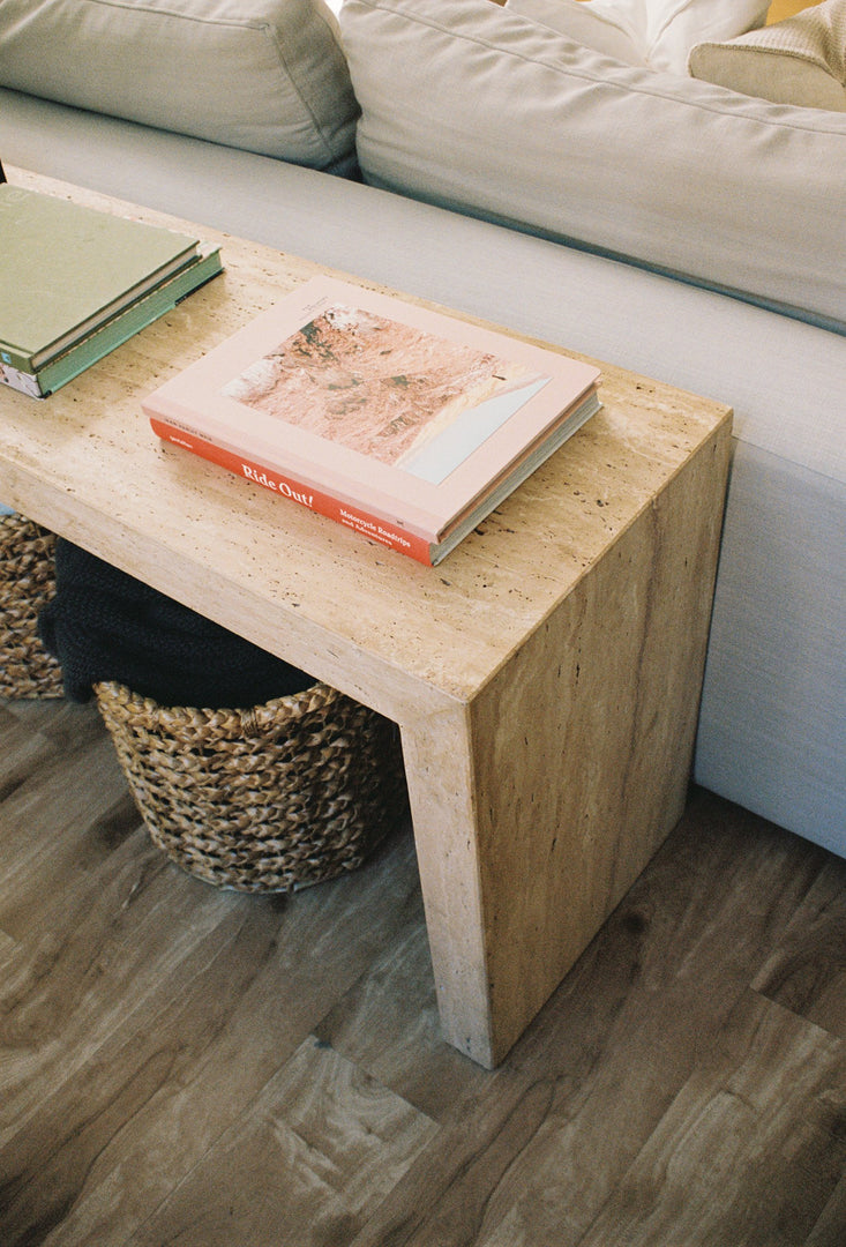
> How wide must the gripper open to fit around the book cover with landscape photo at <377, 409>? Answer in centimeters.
roughly 20.7 cm
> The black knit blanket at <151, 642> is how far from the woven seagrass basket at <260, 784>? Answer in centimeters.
That's roughly 18.6 cm.
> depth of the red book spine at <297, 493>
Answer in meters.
1.340 m.
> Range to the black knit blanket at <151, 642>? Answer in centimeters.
158.7 cm or so.
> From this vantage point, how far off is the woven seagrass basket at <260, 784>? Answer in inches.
63.7 in from the camera.
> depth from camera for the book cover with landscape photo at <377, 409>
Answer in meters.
The depth is 1.361 m.
